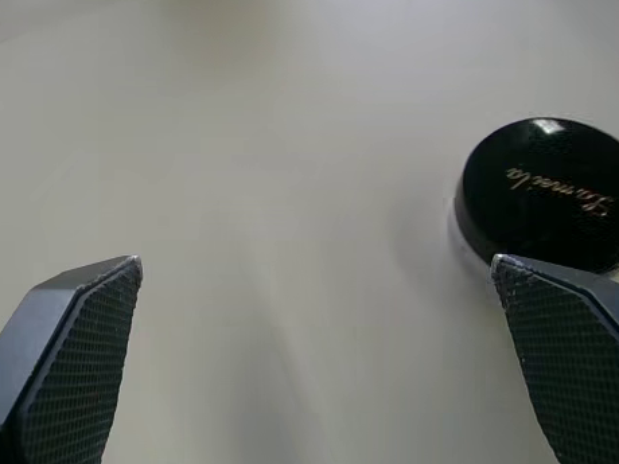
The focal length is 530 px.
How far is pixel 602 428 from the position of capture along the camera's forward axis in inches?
2.90

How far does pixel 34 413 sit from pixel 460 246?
134mm

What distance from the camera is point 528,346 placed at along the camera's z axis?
94mm

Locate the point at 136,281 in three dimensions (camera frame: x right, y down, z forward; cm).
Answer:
(-3.2, 0.9, 9.8)

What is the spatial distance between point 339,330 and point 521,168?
0.069 m

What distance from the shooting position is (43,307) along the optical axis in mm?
69

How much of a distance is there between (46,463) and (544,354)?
74mm

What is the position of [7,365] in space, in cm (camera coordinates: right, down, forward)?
(-3.6, 1.6, 6.0)

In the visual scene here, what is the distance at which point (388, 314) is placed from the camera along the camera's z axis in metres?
0.163

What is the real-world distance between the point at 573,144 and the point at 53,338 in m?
0.142

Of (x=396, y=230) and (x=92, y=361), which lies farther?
(x=396, y=230)

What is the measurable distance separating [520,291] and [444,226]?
0.247 feet

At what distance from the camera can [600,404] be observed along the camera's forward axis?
7.4 centimetres

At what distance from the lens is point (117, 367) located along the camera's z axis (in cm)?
8.5

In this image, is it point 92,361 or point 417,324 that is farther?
point 417,324

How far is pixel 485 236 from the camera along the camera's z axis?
15.0 centimetres

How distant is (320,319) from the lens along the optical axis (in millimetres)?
165

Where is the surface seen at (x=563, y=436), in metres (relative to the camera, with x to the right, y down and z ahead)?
(0.038, 0.030, 0.083)

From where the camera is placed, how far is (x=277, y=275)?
17.3 centimetres

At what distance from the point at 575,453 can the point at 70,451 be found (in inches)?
2.75

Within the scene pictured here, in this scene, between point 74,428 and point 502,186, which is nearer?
point 74,428
